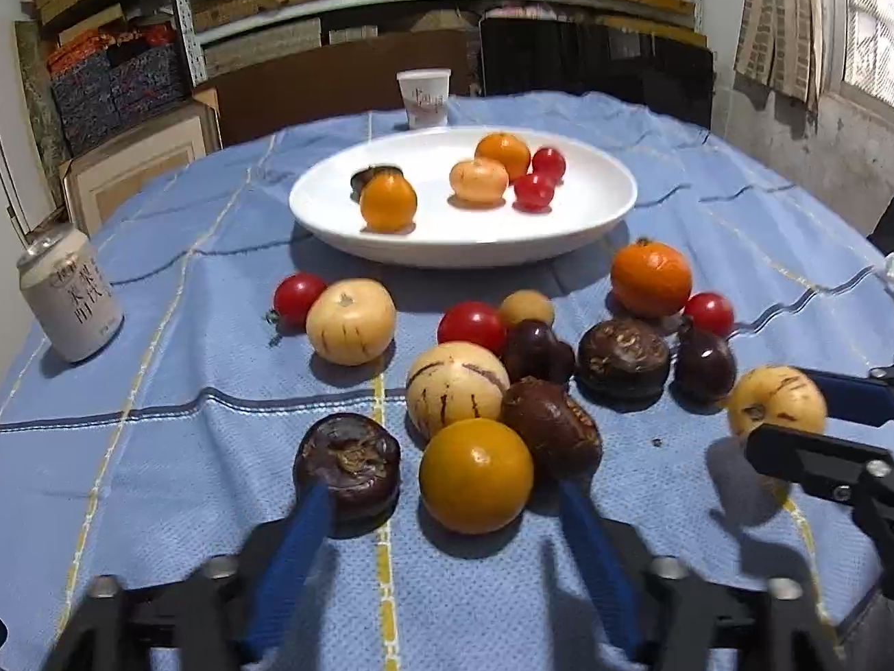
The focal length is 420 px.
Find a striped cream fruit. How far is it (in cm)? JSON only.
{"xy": [456, 382], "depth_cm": 14.8}
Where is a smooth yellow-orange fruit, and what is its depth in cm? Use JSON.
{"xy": [474, 475], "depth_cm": 12.0}
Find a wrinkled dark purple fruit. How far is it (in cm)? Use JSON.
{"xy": [347, 466], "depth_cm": 14.0}
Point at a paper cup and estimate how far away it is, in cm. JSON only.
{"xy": [424, 98], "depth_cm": 46.2}
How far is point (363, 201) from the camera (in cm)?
25.1
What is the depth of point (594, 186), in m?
0.299
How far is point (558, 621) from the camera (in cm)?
11.4
